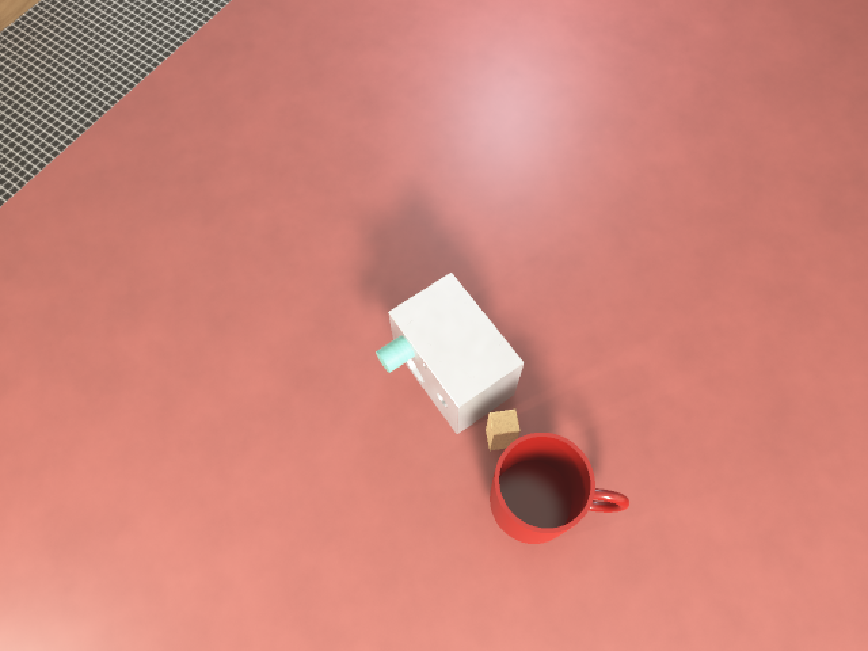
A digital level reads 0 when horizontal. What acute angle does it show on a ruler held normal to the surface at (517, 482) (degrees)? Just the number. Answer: 90
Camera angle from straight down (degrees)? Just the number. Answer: 23
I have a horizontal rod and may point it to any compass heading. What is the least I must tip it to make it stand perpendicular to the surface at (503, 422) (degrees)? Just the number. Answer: 90
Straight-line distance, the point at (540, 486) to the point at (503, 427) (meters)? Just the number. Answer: 0.08
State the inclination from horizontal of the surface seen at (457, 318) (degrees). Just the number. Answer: 0
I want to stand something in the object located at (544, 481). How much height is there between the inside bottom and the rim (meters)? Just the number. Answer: 0.09
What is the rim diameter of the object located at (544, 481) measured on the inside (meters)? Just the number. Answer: 0.08
